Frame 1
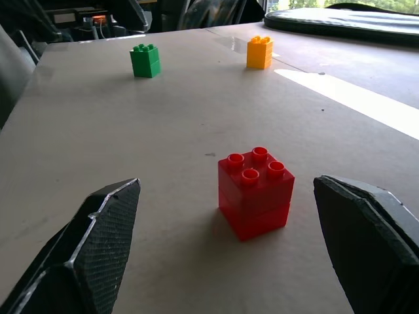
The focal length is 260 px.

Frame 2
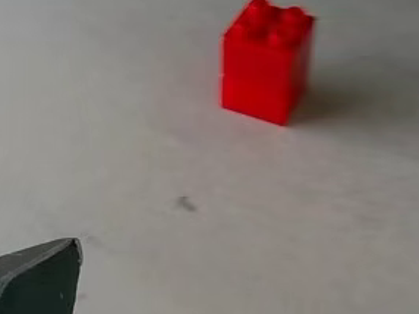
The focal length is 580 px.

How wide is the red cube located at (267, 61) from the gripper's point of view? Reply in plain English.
Probably around 3.9 centimetres.

